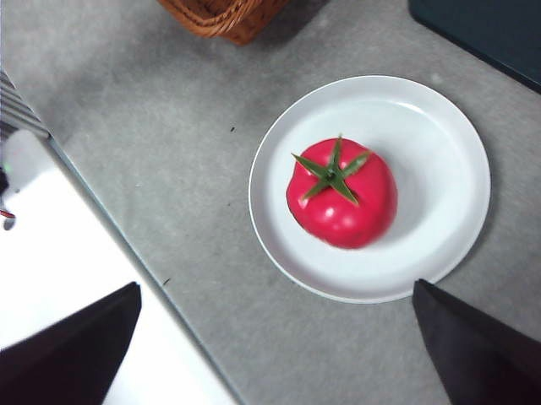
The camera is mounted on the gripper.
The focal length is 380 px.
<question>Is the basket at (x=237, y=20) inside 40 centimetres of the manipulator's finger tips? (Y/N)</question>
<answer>Y</answer>
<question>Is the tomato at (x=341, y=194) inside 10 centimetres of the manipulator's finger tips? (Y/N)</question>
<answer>N</answer>
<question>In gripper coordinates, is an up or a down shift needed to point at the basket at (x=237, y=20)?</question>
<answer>up</answer>
